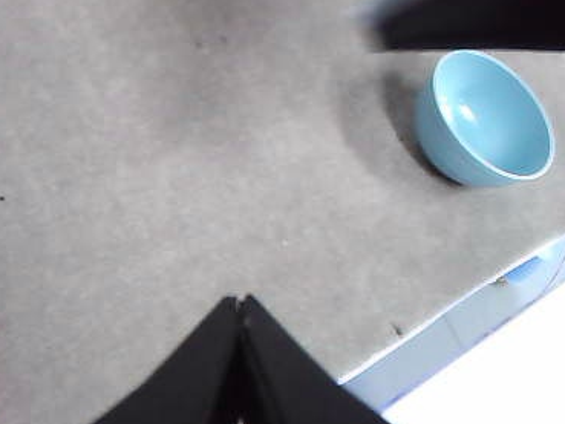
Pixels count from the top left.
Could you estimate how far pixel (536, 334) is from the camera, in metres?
around 0.561 metres
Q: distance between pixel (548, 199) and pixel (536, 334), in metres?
around 0.140 metres
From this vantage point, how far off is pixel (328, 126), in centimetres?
around 54.0 centimetres
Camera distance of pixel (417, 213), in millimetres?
around 549 millimetres
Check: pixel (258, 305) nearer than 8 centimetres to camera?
no
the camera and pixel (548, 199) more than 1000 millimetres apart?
no
